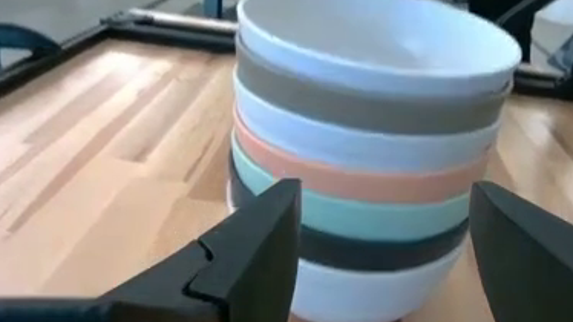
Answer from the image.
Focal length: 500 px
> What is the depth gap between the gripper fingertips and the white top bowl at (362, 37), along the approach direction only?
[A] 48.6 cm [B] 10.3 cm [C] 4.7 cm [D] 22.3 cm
D
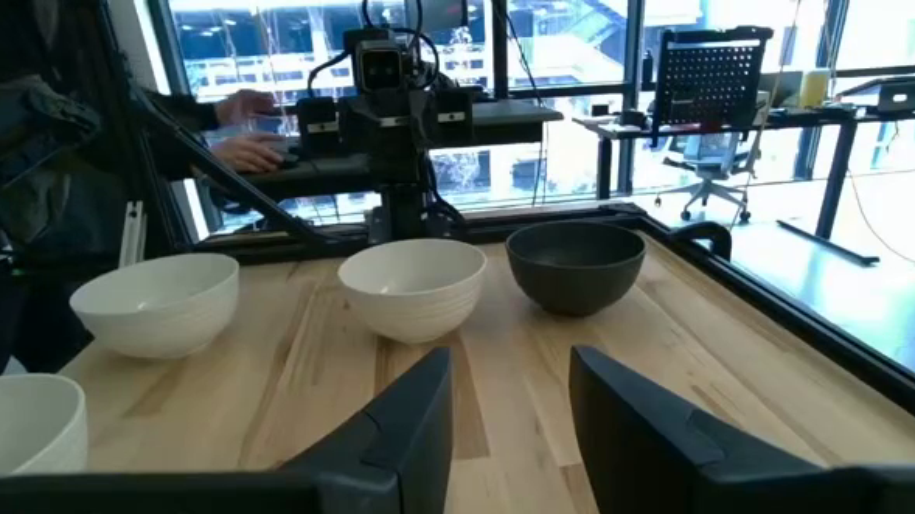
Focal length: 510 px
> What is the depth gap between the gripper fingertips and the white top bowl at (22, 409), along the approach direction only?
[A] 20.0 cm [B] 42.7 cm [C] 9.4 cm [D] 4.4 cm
A
